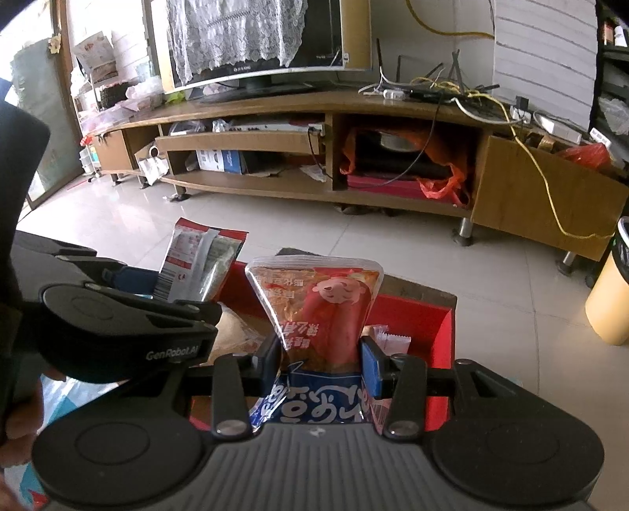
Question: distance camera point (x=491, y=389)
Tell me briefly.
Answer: Depth: 0.071 meters.

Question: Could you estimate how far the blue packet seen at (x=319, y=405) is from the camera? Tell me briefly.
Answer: It's about 0.118 meters away.

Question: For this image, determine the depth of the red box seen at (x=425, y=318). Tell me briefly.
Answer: Roughly 0.272 meters.

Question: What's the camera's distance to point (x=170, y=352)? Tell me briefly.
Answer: I'd say 0.105 meters.

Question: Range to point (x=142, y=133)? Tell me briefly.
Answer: Somewhere near 1.141 meters.

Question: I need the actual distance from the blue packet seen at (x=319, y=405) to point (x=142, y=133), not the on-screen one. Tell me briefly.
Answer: Straight line: 1.539 meters.

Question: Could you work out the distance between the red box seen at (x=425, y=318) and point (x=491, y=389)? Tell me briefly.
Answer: About 0.208 meters.

